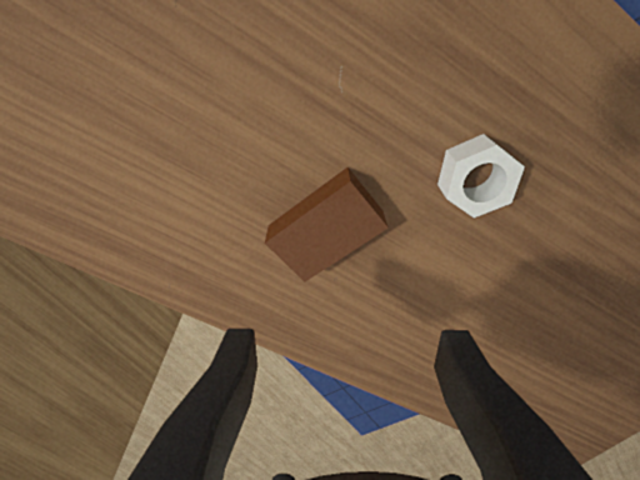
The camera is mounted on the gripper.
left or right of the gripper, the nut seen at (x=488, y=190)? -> right
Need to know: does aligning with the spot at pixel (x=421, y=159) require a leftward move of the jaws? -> no
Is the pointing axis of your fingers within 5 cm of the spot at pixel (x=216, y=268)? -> no
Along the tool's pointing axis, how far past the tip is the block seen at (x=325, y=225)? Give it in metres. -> 0.071 m
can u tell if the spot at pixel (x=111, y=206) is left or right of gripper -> left
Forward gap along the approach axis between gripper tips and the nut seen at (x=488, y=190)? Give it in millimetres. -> 83 mm
